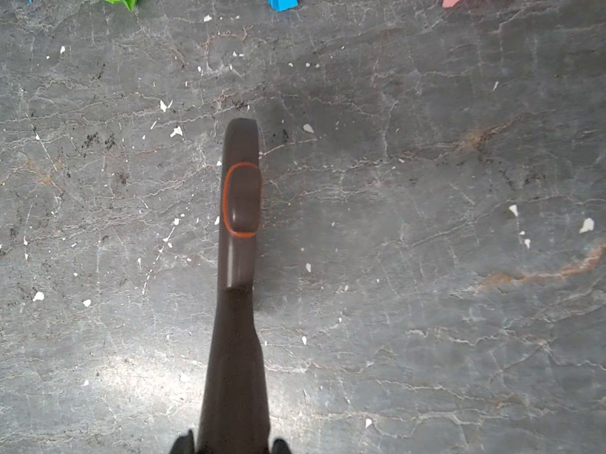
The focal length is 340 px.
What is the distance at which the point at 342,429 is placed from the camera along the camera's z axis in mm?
281

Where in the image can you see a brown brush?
(239, 205)

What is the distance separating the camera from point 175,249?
0.932 feet

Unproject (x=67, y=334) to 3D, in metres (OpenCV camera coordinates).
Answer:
(-0.220, 0.094, 0.279)

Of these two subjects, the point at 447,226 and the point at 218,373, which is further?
the point at 447,226

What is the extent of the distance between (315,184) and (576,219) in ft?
0.60

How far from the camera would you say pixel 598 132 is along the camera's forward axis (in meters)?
0.29

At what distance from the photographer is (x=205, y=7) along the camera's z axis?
0.29 meters

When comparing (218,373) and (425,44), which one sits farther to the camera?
(425,44)

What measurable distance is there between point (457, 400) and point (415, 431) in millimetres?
39

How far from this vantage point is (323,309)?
285 millimetres

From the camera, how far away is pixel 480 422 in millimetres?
284

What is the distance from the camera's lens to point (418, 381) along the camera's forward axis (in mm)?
284

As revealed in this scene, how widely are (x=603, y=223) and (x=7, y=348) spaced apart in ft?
1.65

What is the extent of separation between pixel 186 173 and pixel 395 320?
0.673 feet

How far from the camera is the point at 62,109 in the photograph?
287mm

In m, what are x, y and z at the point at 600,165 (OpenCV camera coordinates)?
(0.199, -0.038, 0.292)

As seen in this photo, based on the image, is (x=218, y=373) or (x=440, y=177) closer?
(x=218, y=373)
